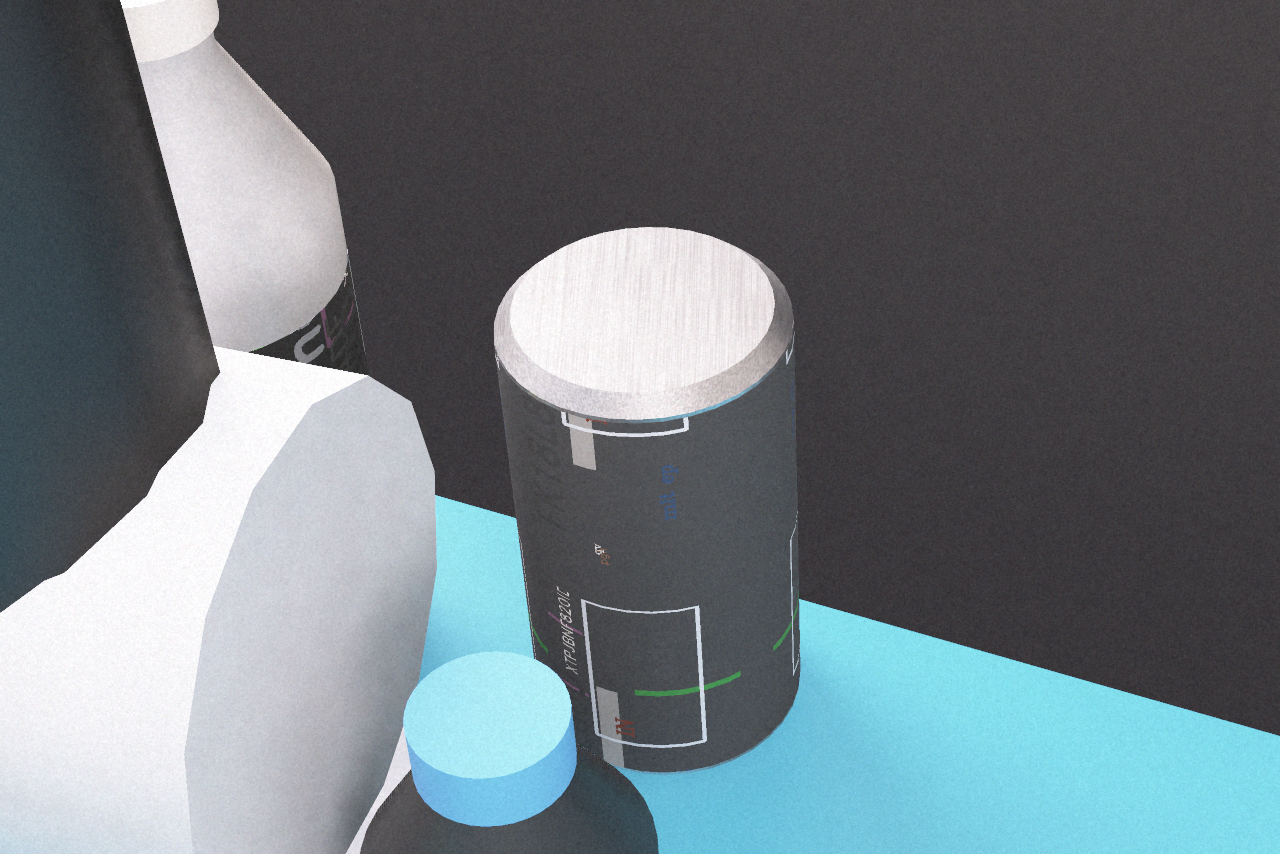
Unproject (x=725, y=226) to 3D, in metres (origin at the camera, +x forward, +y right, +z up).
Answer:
(1.014, 0.037, 0.086)

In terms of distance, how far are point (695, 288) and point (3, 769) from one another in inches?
7.28

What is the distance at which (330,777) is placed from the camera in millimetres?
462

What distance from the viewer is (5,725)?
1.348 ft

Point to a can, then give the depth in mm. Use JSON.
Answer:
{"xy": [657, 491], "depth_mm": 506}

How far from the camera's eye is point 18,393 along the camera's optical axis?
379 mm

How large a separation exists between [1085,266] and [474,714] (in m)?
0.58

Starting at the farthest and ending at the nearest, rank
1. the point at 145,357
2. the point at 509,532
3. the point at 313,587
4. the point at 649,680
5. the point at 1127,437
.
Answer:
1. the point at 1127,437
2. the point at 509,532
3. the point at 649,680
4. the point at 313,587
5. the point at 145,357

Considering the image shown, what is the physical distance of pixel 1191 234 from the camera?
0.91 metres

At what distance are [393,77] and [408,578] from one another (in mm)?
594

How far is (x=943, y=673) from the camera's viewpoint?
59.2cm

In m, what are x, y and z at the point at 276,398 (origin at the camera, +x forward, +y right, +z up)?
(0.424, -0.066, 0.005)

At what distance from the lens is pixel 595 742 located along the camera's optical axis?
56.7 cm

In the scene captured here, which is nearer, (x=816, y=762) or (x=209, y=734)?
(x=209, y=734)

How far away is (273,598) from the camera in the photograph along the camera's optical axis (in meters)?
0.42

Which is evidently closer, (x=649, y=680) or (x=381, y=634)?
(x=381, y=634)

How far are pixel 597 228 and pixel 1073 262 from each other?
220mm

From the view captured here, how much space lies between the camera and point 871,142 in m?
0.95
